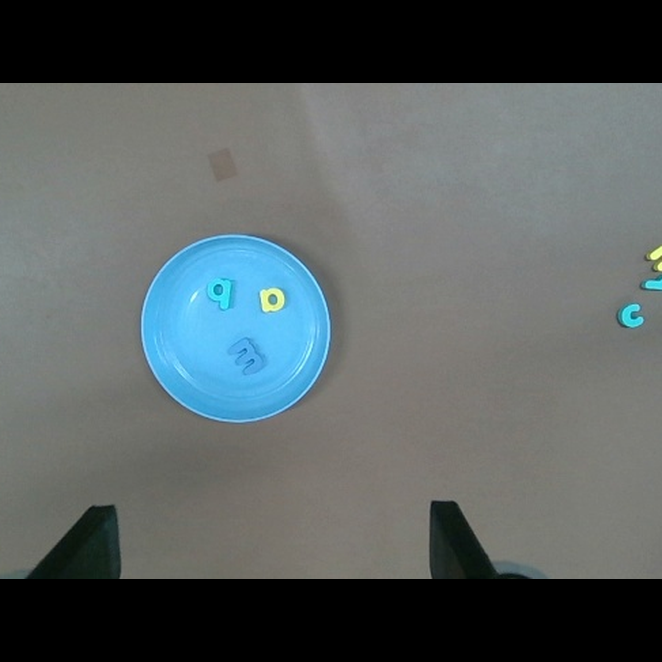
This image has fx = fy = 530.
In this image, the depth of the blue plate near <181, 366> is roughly 0.57m.
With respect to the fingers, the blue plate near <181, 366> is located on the left.
